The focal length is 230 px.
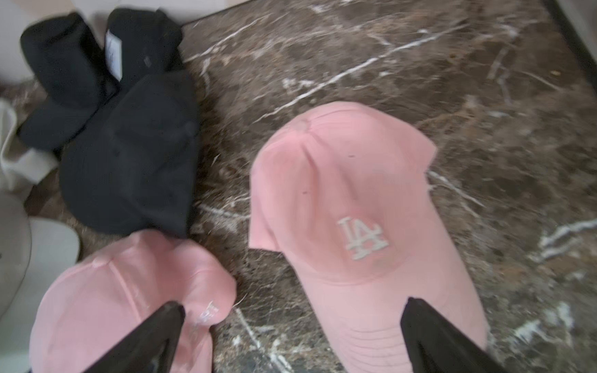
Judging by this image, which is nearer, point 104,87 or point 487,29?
point 487,29

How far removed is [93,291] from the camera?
187 mm

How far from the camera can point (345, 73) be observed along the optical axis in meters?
0.293

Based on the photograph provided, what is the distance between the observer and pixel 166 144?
0.238m

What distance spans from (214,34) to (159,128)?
0.231 metres

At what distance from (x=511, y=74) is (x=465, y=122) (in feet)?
0.227

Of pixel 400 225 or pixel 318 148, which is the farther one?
pixel 318 148

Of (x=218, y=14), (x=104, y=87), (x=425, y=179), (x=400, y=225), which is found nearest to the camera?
(x=400, y=225)

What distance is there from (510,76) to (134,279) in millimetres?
411

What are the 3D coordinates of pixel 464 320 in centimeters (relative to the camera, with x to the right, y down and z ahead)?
(12.0, 9.0, 17.0)

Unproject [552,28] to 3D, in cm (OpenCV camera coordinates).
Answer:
(27.1, -15.7, 24.6)

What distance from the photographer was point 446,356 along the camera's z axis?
0.239 feet

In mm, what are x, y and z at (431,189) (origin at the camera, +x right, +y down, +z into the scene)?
(131, 3, 230)

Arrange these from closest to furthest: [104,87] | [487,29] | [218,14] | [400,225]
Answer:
[400,225]
[487,29]
[104,87]
[218,14]

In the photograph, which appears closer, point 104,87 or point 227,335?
point 227,335

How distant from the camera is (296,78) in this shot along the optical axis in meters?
0.310

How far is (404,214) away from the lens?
0.185m

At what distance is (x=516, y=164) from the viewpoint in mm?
219

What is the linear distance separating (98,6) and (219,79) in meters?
0.303

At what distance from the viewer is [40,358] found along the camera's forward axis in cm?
17.3

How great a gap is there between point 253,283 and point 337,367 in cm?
10.6

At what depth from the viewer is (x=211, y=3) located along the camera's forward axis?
1.378 ft

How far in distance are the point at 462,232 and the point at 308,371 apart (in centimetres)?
18.3
